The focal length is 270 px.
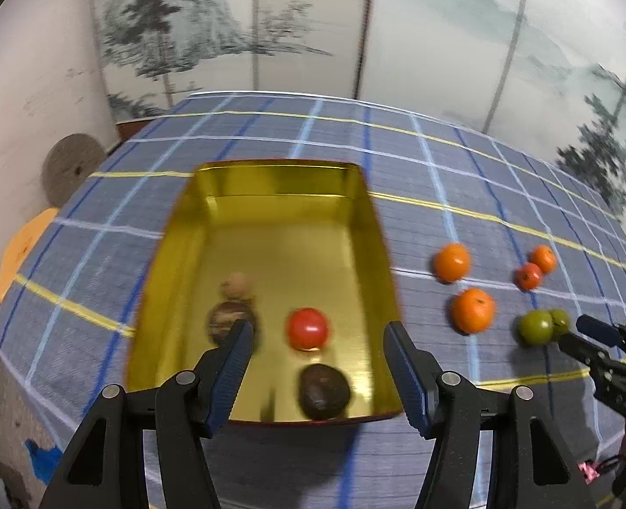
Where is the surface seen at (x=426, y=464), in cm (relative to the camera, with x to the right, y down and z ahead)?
(8.2, 15.2, 13.7)

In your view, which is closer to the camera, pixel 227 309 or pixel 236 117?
pixel 227 309

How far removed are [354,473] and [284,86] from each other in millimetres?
1167

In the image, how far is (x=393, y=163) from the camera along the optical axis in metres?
0.368

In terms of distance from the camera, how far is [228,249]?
25.0 centimetres

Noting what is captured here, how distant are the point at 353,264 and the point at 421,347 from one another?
98 mm

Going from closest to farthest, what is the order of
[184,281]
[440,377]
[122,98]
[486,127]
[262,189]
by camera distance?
[440,377]
[184,281]
[262,189]
[486,127]
[122,98]

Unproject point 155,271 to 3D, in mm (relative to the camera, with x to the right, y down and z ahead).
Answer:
(-119, 13, 178)

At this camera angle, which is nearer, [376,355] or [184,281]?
[376,355]

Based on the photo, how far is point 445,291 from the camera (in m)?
0.234

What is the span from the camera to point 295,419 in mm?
161

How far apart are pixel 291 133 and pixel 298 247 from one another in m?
0.243

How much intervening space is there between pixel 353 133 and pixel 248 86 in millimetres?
882

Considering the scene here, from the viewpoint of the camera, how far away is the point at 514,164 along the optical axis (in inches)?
17.15

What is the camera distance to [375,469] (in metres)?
0.138

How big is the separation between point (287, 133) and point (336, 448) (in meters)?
0.424

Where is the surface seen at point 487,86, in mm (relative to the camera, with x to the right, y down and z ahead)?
(596, -577, 638)

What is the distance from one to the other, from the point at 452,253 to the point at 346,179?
0.440ft

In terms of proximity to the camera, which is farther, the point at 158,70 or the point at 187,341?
the point at 158,70

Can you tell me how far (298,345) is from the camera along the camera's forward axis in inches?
7.06

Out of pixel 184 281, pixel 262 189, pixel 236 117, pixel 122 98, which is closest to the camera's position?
pixel 184 281

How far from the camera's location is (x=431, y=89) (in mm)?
721

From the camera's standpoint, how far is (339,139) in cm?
40.0
